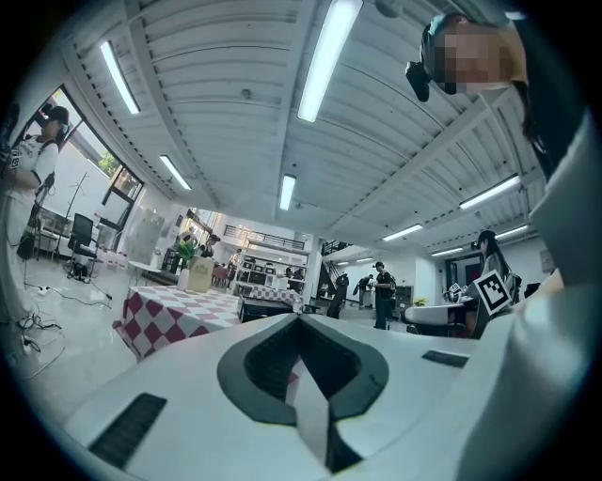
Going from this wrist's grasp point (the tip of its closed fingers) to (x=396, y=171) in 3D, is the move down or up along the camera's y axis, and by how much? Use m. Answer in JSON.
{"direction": "up", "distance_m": 1.217}

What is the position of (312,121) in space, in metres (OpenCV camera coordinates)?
(0.110, -1.246, 1.246)

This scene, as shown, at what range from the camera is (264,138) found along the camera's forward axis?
1907mm

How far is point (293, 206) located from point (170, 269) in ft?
16.716

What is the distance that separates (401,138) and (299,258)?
159.85 inches

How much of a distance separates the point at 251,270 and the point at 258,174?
2.449m

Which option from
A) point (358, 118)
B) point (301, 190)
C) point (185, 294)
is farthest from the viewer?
point (301, 190)

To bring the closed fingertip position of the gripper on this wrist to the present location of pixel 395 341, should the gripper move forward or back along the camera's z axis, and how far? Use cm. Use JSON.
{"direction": "back", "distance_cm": 6.1}

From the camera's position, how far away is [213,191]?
3.590 meters

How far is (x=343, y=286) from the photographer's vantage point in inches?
66.94

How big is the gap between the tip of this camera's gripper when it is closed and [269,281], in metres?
2.953

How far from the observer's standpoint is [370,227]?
417.0 cm

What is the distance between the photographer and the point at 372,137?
1.597 metres

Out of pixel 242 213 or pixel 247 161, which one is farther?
pixel 242 213

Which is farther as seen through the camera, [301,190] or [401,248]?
[401,248]

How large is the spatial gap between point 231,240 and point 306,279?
117.19 inches

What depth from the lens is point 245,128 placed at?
1.735 metres

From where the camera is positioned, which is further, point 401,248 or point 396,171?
point 401,248

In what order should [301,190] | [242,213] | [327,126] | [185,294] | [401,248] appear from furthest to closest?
[401,248] > [242,213] > [301,190] > [327,126] > [185,294]

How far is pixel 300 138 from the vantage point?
1.851m

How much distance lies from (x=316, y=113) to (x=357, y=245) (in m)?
4.327

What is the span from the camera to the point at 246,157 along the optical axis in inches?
91.30

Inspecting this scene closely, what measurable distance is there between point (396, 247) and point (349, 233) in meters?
2.082

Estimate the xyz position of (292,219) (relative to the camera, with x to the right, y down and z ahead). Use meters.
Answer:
(-0.338, -0.655, 4.616)

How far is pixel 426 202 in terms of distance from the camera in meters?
2.504

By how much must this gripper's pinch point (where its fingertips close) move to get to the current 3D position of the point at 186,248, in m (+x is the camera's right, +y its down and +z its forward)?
(-0.676, 0.001, 0.578)

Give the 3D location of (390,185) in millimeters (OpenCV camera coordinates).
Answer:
(1579, -962, 2210)
